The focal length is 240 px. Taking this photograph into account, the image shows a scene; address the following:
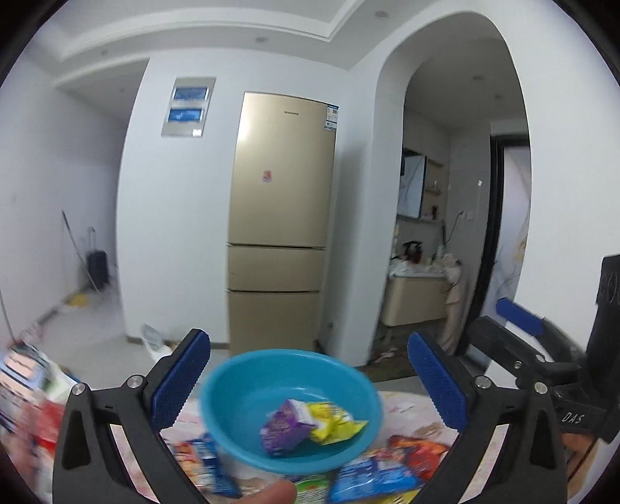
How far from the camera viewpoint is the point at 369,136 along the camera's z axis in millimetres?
1317

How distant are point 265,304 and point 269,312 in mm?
53

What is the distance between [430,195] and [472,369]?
1691 millimetres

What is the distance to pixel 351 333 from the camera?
1581mm

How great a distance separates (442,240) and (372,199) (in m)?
1.231

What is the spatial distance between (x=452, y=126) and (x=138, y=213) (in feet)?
9.656

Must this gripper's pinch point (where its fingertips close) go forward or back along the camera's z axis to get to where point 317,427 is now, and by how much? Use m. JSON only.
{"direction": "forward", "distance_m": 0.203}

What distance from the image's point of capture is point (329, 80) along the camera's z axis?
4.982 ft

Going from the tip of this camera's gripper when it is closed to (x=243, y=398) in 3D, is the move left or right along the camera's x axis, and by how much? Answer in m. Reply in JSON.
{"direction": "left", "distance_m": 0.148}

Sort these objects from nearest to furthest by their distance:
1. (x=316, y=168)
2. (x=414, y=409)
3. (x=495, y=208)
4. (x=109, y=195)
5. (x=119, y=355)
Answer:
1. (x=414, y=409)
2. (x=316, y=168)
3. (x=119, y=355)
4. (x=495, y=208)
5. (x=109, y=195)

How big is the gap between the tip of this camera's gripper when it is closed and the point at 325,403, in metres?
0.347

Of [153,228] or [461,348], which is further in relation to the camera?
[461,348]

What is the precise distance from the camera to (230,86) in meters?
1.327

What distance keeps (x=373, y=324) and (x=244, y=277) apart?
961 mm

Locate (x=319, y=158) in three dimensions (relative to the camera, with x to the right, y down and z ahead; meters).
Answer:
(0.052, -0.536, 1.163)

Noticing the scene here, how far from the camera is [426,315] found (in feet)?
5.746

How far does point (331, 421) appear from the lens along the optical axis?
0.344 m

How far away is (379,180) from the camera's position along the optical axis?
1.370 meters

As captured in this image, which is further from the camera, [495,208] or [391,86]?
[495,208]

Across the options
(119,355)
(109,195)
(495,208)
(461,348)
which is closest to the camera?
(119,355)

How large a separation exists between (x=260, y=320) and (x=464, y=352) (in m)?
1.921

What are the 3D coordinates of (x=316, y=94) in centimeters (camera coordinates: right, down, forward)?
(4.7, -130.1, 152.5)

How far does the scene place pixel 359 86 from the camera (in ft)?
4.562

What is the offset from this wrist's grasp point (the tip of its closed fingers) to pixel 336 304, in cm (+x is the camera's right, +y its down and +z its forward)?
(19.5, 27.8, 158.8)

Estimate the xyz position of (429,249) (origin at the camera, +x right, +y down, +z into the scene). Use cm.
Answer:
(116.2, -11.8, 210.2)

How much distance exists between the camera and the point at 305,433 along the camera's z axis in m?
0.321

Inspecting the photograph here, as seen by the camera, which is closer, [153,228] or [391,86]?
[391,86]
